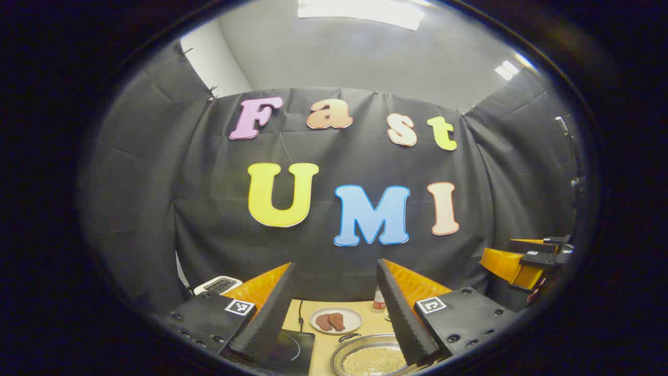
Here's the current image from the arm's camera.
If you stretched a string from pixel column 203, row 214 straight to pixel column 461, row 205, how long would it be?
approx 1433 millimeters
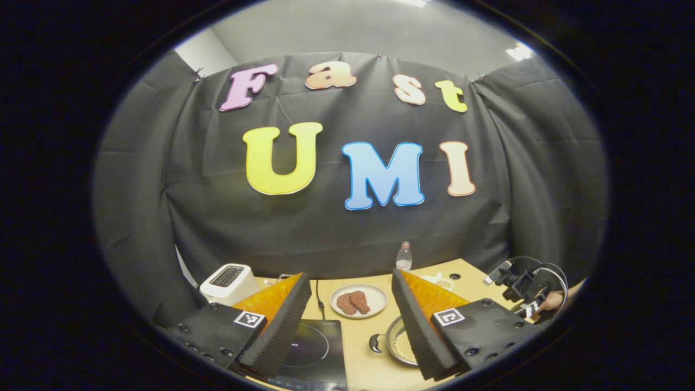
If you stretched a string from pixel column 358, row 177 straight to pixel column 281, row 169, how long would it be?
approx 325 millimeters
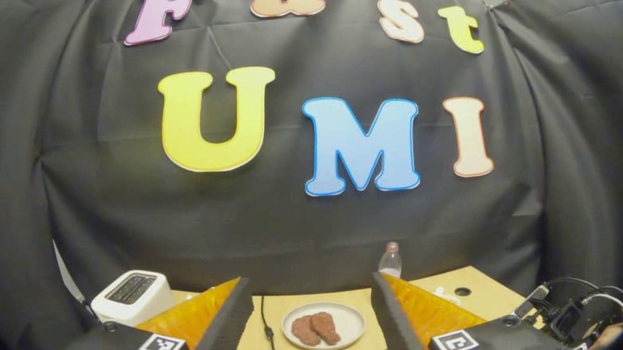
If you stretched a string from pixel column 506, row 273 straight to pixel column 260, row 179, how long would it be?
approx 1083 millimeters
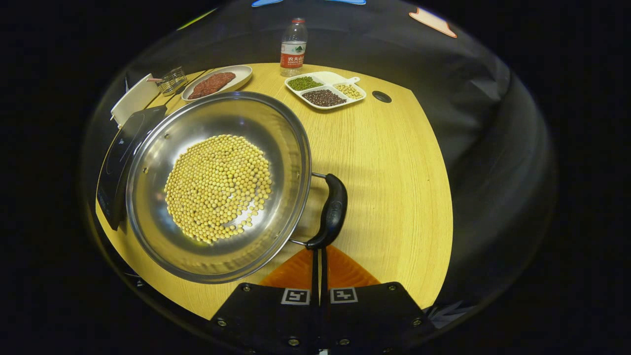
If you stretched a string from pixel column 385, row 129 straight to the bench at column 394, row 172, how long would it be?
approx 107 millimeters
